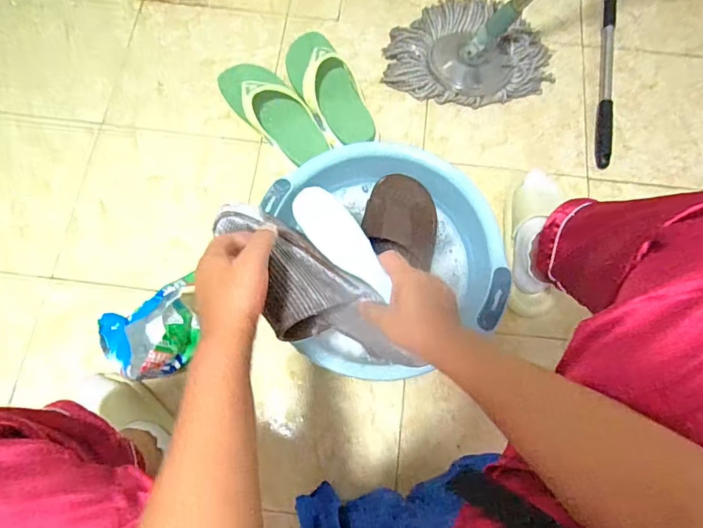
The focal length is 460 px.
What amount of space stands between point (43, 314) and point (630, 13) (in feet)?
4.266

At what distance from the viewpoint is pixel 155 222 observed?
0.851m

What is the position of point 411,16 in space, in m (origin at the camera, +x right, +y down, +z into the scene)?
(0.127, -0.522, 0.965)

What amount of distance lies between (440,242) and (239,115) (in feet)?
1.504

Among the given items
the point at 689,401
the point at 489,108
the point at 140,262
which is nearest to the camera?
the point at 689,401

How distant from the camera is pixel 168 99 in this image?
2.961ft

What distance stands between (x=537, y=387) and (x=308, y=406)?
1.525 feet

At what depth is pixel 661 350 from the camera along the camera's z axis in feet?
1.138

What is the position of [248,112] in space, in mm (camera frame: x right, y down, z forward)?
(-187, -273, 830)

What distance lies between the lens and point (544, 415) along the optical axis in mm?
349

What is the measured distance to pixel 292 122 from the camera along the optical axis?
841 mm

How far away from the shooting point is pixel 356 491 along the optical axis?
70.9 cm

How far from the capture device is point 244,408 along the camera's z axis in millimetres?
338

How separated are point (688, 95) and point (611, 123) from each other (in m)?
0.199

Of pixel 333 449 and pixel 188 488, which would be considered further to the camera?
pixel 333 449

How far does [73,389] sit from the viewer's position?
30.12 inches

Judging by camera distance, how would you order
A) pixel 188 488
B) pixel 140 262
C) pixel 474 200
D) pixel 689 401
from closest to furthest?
pixel 188 488 < pixel 689 401 < pixel 474 200 < pixel 140 262

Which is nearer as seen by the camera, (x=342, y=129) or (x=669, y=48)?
(x=342, y=129)

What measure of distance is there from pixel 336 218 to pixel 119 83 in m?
0.697

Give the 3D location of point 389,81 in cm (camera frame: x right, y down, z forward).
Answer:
(7.7, -36.4, 91.6)

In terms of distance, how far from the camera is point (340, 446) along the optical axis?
73.3 cm

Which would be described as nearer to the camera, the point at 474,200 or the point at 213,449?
the point at 213,449

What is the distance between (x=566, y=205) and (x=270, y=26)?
0.699 m
